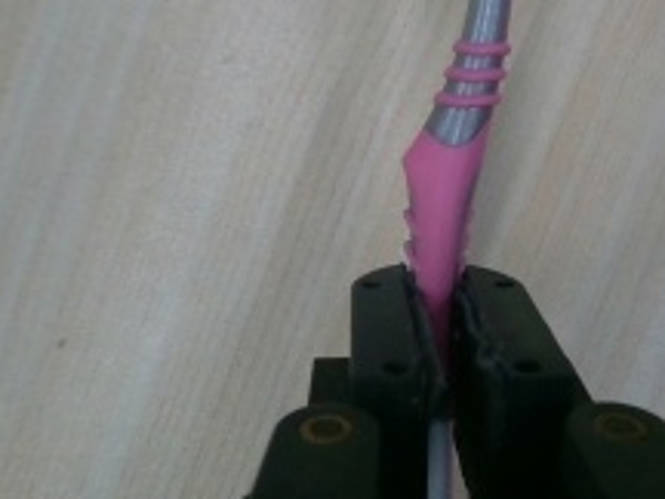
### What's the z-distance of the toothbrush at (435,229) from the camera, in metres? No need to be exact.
I'd say 0.10 metres.

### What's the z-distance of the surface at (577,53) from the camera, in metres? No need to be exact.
I'd say 0.13 metres.

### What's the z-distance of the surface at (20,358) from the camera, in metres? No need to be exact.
I'd say 0.15 metres.

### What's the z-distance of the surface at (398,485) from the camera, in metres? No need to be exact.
I'd say 0.08 metres.

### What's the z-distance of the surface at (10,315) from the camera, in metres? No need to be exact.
I'd say 0.14 metres.

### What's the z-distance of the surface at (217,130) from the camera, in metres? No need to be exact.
I'd say 0.14 metres.

